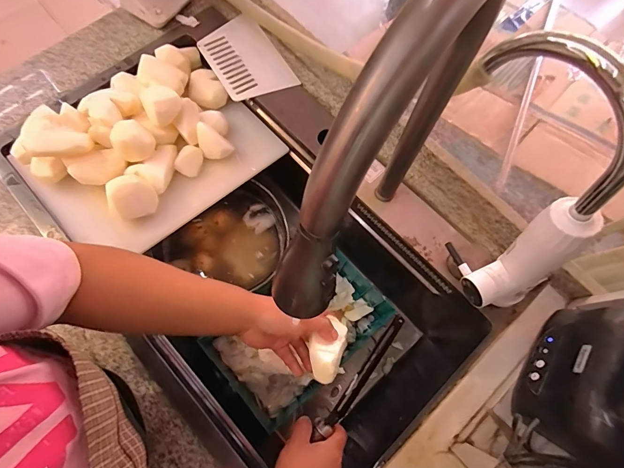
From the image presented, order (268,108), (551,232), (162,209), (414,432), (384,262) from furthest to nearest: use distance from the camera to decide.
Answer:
(384,262)
(268,108)
(162,209)
(414,432)
(551,232)

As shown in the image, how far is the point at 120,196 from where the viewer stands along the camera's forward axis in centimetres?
50.4

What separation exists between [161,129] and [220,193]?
14.2 cm

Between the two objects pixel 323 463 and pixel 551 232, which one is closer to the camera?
pixel 551 232

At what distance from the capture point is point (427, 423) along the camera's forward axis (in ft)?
1.469

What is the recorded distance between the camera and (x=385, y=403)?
29.23 inches

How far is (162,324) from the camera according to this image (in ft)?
1.253

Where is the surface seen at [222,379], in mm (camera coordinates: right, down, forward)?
(-172, 279, 651)

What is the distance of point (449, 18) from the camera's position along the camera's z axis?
158 millimetres

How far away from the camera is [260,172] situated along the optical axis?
637 mm

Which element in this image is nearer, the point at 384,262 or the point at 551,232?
the point at 551,232

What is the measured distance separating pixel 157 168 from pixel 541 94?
0.975m

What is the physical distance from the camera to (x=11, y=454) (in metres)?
0.205

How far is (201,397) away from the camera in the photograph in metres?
0.491

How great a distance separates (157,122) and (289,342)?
0.409m

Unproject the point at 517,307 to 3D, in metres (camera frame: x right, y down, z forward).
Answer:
(0.303, 0.109, 0.518)

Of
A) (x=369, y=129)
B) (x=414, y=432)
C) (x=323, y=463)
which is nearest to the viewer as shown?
(x=369, y=129)

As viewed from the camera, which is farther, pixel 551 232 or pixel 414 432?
pixel 414 432

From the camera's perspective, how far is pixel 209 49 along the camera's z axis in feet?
2.180

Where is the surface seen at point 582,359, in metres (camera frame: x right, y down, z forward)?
(0.281, 0.131, 0.363)

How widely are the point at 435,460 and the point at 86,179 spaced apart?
25.12 inches

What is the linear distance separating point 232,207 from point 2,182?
0.369m

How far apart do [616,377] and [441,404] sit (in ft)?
0.632
